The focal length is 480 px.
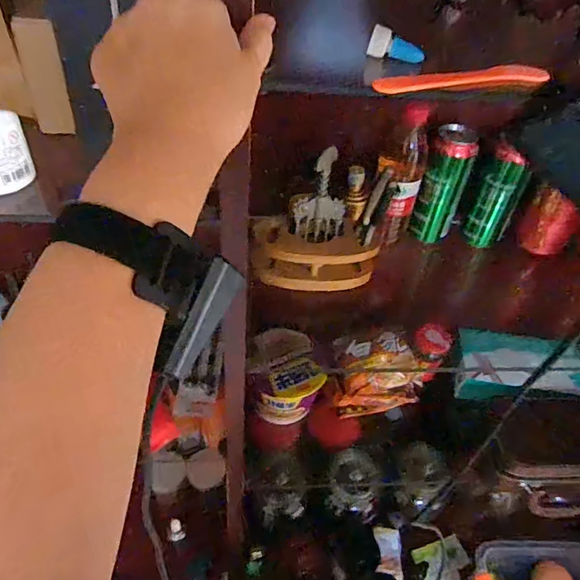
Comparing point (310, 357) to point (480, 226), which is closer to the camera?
point (480, 226)

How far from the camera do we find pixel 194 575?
3.060 ft

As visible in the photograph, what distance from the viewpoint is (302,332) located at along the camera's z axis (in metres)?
0.848

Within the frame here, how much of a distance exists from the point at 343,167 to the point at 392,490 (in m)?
0.702

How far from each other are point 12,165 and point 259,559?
0.832m

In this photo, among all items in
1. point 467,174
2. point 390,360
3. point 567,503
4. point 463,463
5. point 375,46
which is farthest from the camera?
point 463,463

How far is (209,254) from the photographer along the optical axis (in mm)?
249

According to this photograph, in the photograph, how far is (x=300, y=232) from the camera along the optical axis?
0.616 meters

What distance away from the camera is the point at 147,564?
90.0 centimetres

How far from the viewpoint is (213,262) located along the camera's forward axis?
0.834 feet

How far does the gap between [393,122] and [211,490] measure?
785 millimetres

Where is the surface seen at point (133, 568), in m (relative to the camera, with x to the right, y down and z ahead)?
(-0.285, 0.510, 0.887)

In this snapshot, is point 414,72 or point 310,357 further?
point 310,357

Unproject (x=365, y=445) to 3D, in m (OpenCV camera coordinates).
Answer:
(0.159, 0.328, 1.025)

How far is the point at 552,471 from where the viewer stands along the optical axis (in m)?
0.914

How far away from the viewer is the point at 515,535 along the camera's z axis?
953 millimetres

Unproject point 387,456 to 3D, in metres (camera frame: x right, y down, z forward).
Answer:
(0.207, 0.351, 1.024)

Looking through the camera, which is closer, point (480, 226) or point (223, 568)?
point (480, 226)

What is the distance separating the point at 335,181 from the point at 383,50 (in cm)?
29.2

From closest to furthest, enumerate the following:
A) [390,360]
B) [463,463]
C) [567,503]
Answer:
[390,360], [567,503], [463,463]

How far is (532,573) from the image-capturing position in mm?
925

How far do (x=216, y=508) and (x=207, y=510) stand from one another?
18 mm

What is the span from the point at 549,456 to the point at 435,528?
10.79 inches
